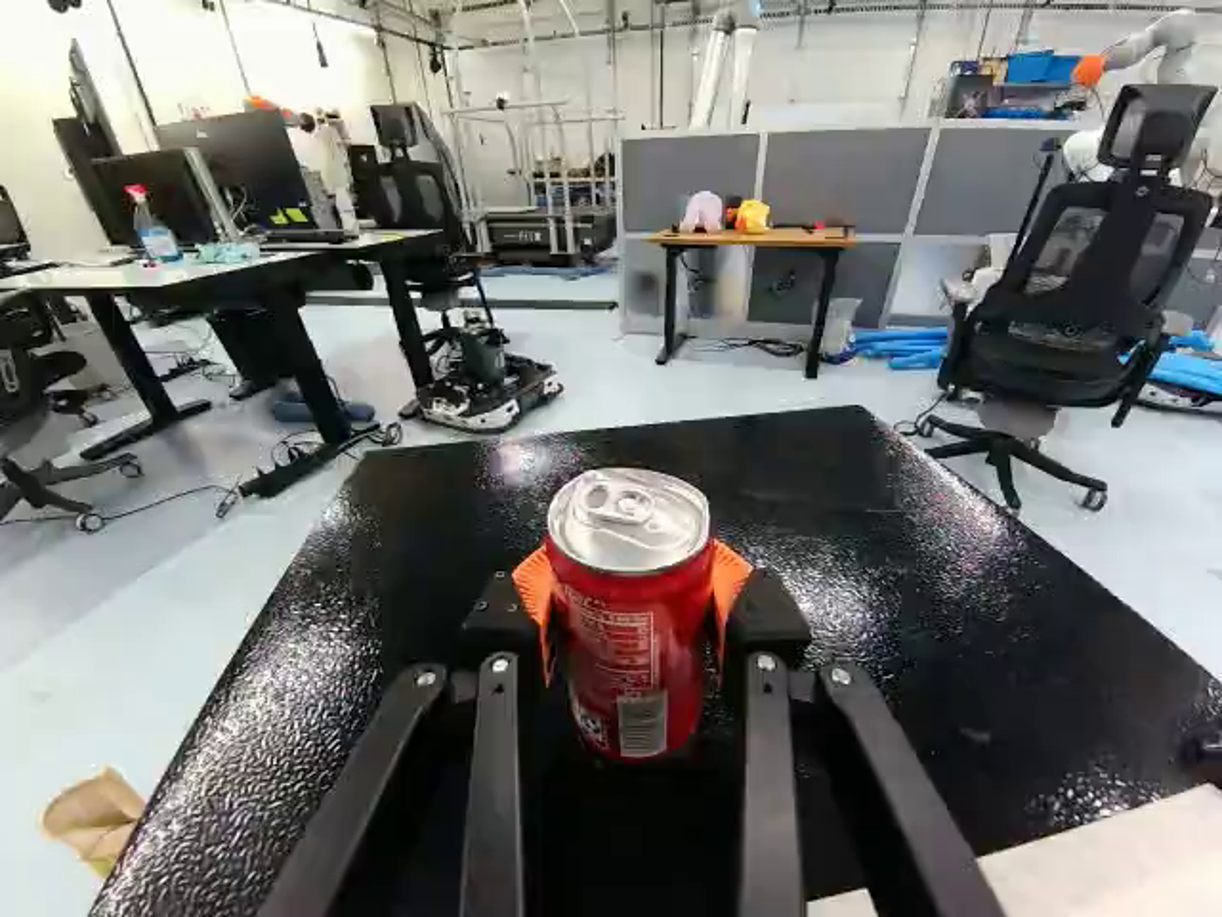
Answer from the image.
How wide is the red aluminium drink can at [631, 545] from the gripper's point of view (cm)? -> About 4.7 centimetres.
